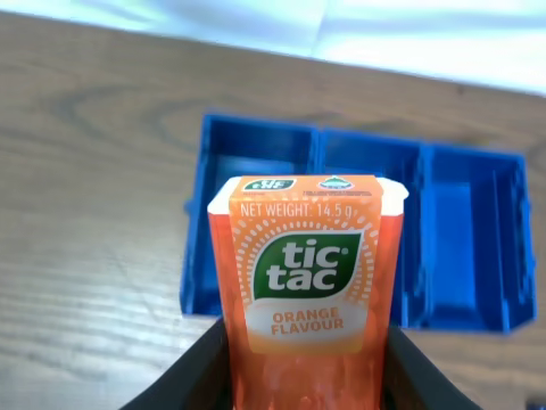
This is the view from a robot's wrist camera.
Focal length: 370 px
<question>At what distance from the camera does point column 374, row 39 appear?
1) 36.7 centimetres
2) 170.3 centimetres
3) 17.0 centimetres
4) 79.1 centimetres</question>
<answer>1</answer>
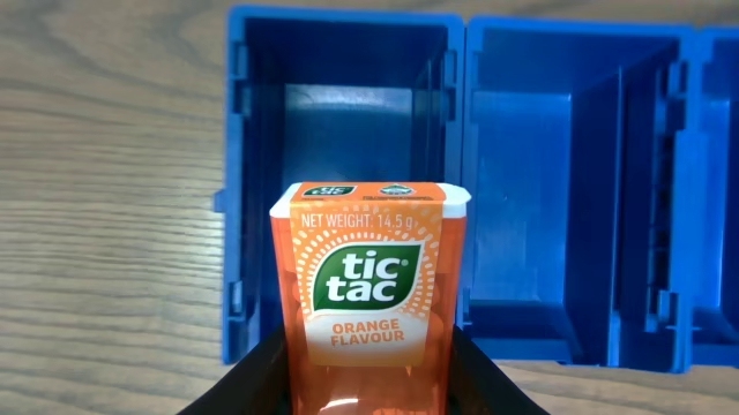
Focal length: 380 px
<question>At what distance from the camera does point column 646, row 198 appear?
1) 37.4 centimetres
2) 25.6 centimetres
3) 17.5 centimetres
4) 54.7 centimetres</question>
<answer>3</answer>
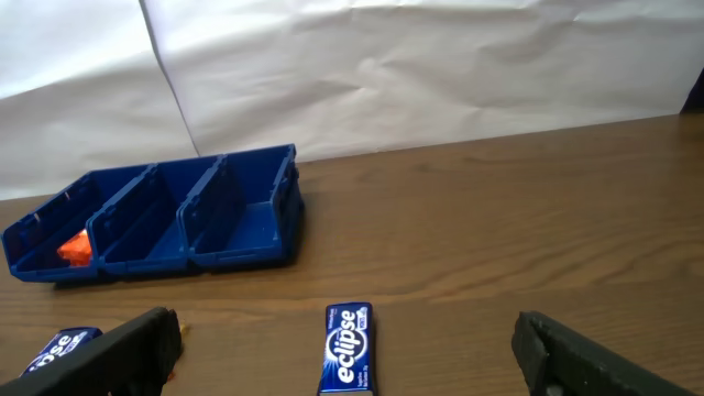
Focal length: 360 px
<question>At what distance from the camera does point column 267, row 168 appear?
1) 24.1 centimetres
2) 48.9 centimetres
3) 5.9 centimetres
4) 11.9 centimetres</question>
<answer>2</answer>
